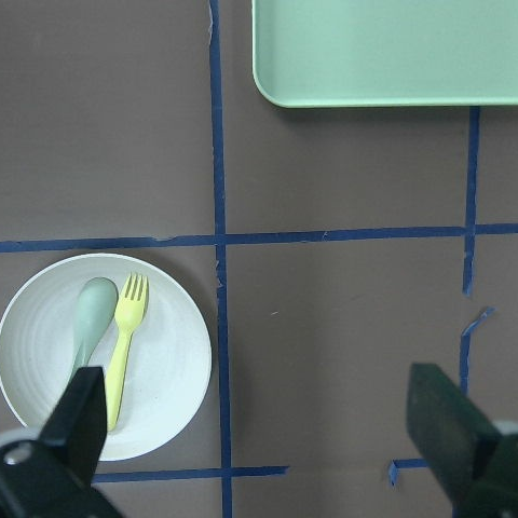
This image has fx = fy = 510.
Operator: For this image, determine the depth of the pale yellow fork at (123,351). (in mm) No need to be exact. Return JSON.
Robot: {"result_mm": 470}
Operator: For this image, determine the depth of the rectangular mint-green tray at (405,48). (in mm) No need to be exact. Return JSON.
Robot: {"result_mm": 450}
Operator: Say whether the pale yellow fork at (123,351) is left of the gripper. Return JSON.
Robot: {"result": true}
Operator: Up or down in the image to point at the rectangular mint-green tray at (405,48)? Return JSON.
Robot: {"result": "up"}
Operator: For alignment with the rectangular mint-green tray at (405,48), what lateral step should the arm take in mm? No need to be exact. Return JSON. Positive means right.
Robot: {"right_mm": 147}
